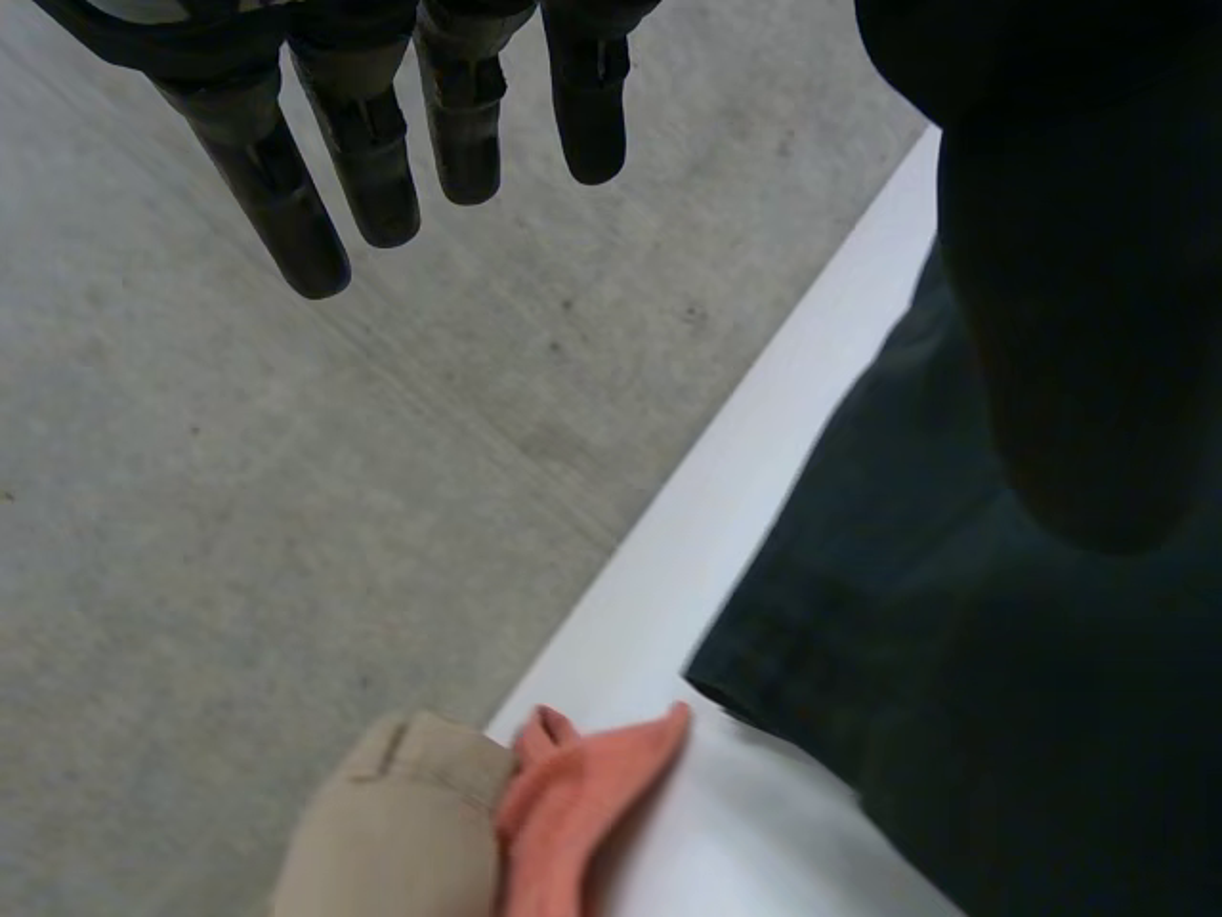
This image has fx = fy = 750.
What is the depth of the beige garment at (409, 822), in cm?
36.3
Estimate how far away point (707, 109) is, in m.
0.713
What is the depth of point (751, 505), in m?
0.470
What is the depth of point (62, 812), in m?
0.510
